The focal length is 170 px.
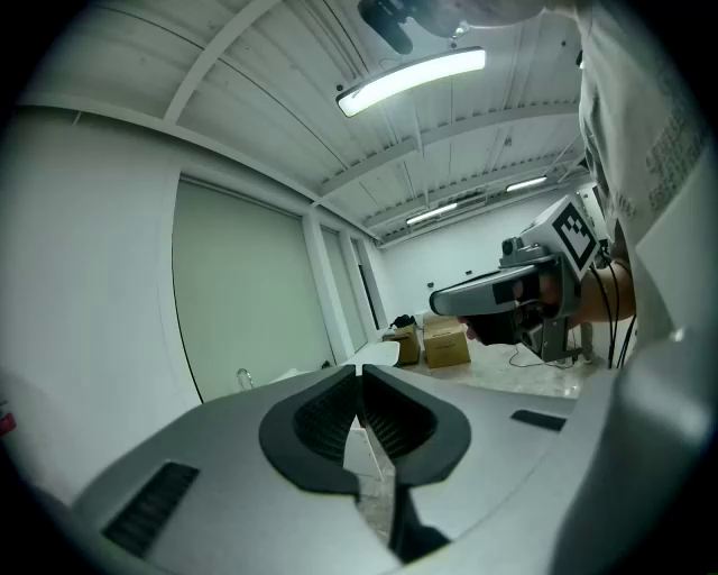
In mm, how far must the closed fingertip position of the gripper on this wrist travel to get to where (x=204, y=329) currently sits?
1301

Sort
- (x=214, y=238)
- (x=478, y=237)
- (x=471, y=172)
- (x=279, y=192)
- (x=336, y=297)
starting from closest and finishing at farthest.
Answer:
(x=214, y=238) → (x=279, y=192) → (x=336, y=297) → (x=471, y=172) → (x=478, y=237)

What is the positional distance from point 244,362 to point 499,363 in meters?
2.653

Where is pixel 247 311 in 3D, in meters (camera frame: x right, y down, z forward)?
(-0.900, 0.222, 1.219)

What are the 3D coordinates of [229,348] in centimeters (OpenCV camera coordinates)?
(-91.9, 45.9, 99.2)

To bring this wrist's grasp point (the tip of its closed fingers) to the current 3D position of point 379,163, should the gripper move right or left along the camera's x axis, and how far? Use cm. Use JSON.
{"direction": "right", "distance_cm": 24.9}

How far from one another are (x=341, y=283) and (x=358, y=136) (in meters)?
2.104

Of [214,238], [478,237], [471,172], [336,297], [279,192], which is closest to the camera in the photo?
[214,238]

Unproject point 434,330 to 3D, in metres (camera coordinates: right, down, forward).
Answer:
(1.118, 0.685, 2.321)

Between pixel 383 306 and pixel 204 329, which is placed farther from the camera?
pixel 383 306

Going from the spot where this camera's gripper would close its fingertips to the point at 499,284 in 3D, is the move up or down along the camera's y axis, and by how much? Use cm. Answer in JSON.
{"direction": "up", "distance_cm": 5.3}

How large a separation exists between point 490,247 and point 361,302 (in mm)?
4007

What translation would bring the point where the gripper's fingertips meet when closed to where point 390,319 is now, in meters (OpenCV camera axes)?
(0.772, 0.799, 3.888)

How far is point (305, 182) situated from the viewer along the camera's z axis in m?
1.902

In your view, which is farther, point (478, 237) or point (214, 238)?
point (478, 237)

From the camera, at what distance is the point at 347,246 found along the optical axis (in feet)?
10.529

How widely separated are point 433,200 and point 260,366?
3.903 m

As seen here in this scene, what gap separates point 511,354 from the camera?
165.6cm

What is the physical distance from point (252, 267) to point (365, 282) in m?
2.744

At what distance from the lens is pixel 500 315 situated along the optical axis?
0.150 meters

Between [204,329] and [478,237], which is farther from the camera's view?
[478,237]

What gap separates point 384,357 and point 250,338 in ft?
4.290

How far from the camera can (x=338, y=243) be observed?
3.186 meters

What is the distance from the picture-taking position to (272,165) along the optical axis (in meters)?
1.369

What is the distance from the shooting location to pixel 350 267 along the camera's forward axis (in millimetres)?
3187

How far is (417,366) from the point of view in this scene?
2339mm

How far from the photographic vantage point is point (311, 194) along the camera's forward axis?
2.010 metres
